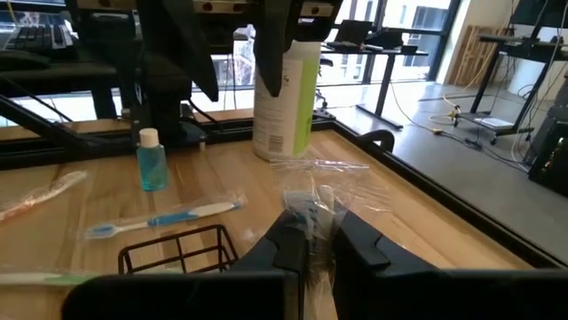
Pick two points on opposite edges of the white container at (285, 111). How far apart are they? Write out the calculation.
Actual span ≈ 10.3 cm
Edges: (254, 96), (313, 104)
Span in the image = √((313 − 254)² + (104 − 96)²) = 60 px
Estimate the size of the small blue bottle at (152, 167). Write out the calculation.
Actual span ≈ 9.2 cm
Edges: (146, 128), (156, 189)
Span in the image = √((156 − 146)² + (189 − 128)²) = 62 px
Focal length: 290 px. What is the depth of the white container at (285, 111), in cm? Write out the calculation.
Distance from the camera = focal length × actual span ÷ span in the image = 290 × 10.3 ÷ 60 = 49.8 cm
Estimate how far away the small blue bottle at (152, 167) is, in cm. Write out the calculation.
Distance from the camera = focal length × actual span ÷ span in the image = 290 × 9.2 ÷ 62 = 43.0 cm
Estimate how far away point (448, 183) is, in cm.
215.9
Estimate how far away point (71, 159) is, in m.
0.466
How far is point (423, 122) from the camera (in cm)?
325.2
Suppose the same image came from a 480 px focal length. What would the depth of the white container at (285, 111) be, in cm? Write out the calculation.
Distance from the camera = focal length × actual span ÷ span in the image = 480 × 10.3 ÷ 60 = 82.4 cm
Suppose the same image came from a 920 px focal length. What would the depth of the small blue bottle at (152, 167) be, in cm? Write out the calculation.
Distance from the camera = focal length × actual span ÷ span in the image = 920 × 9.2 ÷ 62 = 136.5 cm
